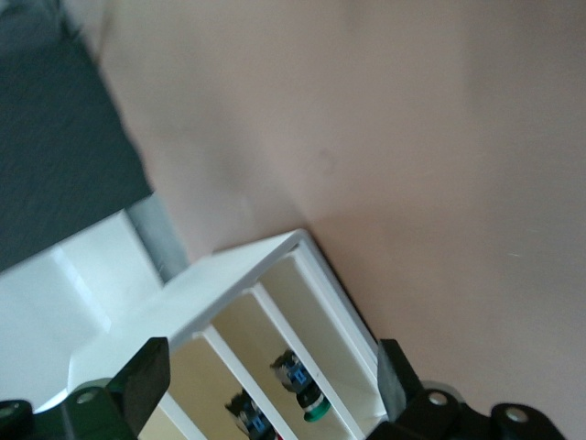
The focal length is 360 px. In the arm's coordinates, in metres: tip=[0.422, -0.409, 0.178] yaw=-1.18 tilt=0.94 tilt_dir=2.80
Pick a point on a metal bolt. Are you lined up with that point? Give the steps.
Metal bolt: at (514, 412)
Spot straight below the gripper: (447, 182)
Gap right in the image: about 0.081 m
Gap up in the image: about 0.052 m, after correcting for the viewing angle (in raw pixels, the point is below the landing spot)
Image right, in the arm's axes = (cos(yaw), sin(yaw)) = (cos(-1.18), sin(-1.18)) = (0.381, -0.925)
Image up, in the arm's axes = (-sin(yaw), cos(yaw)) = (0.925, 0.381)
Move = gap right * image right + gap up * image up = 0.081 * (0.381, -0.925) + 0.052 * (0.925, 0.381) = (0.079, -0.055) m
Target = tip + move = (0.422, -0.409) + (0.079, -0.055) = (0.501, -0.464) m
Distance to move = sqrt(0.079^2 + (-0.055)^2) = 0.096 m
Lined up (within 0.02 m)? 0.096 >= 0.02, so no
